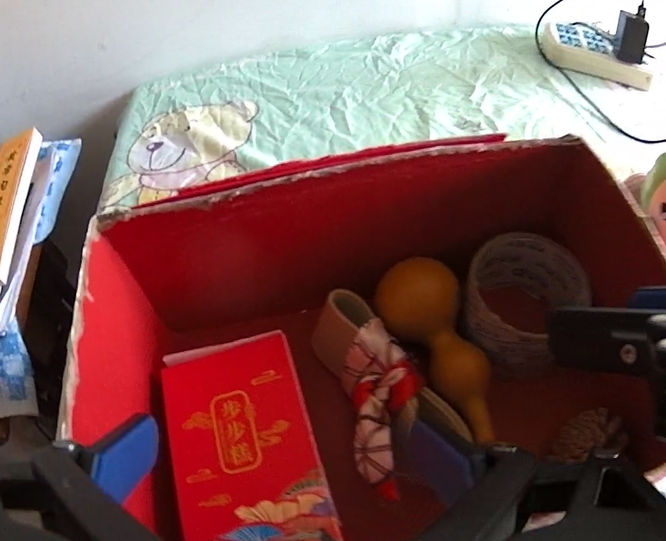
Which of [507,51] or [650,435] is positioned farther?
[507,51]

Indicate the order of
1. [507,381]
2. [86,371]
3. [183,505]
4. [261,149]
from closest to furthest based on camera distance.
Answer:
[86,371] → [183,505] → [507,381] → [261,149]

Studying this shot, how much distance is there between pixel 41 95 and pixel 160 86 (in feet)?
0.61

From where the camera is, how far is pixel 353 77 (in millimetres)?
531

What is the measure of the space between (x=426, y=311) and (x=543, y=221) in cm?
10.7

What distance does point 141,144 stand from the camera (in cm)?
48.9

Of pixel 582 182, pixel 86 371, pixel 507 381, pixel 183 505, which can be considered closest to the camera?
pixel 86 371

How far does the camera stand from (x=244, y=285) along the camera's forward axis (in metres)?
0.30

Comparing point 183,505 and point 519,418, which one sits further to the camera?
point 519,418

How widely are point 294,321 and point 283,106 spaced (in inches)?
11.08

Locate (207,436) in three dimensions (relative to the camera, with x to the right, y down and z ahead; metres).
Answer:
(-0.067, 0.090, 0.236)

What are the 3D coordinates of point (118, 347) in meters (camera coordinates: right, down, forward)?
(-0.113, 0.040, 0.227)

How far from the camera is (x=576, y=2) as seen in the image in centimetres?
57.3

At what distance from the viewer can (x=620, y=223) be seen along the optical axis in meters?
0.22

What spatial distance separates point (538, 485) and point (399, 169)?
0.19 meters

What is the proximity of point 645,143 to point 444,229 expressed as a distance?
34.9cm

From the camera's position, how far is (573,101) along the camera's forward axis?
0.48m

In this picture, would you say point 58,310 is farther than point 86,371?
Yes

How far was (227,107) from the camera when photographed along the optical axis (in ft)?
1.68

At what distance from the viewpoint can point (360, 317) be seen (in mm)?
288

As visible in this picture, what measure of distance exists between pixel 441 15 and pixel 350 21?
0.438 ft

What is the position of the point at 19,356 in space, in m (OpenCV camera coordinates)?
(-0.276, 0.073, 0.342)

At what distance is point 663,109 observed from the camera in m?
0.48
